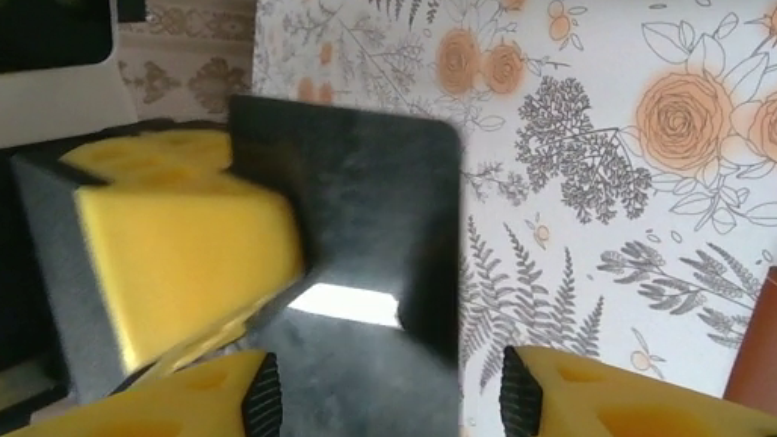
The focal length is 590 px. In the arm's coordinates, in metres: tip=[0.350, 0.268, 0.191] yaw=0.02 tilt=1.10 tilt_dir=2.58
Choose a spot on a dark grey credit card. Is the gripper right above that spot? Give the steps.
Dark grey credit card: at (366, 195)
Spot straight below the gripper: (408, 370)
Error right in the picture ≈ -0.001 m
Error up in the picture ≈ 0.028 m
Picture right, in the arm's axes = (cos(yaw), sin(yaw)) = (cos(0.02), sin(0.02)) = (1.000, 0.020)
Picture up, in the arm's axes = (-sin(yaw), cos(yaw)) = (-0.020, 1.000)
Move = error right × picture right + error up × picture up = -0.001 × (1.000, 0.020) + 0.028 × (-0.020, 1.000) = (-0.002, 0.028) m
New position = tip + move = (0.350, 0.268) + (-0.002, 0.028) = (0.348, 0.296) m
Distance to move = √((-0.002)² + 0.028²) = 0.028 m
Lined up (within 0.02 m)? 0.028 ≥ 0.02, so no
